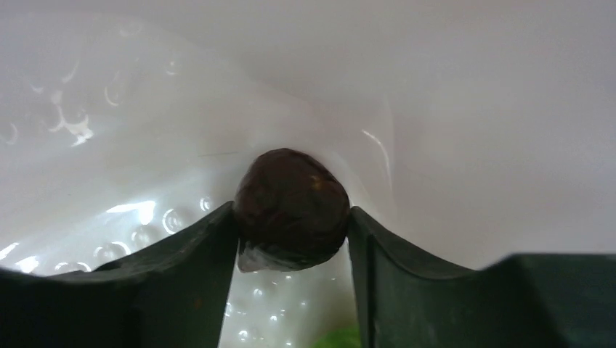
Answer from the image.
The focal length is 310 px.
Please compare point (499, 40) and point (96, 112) and say which is nearer to the camera. point (96, 112)
I'd like the distance from the camera to point (110, 38). approx. 13.2 cm
Depth estimate for point (165, 101), please. approx. 14.0 cm
How far is point (265, 266) from me, looking through this camera? approx. 13.4 cm
How far back from the lens is point (319, 125)? approx. 15.4 cm
Could you tell me how far apart point (124, 135) and point (499, 40) really are? approx. 19.6 cm
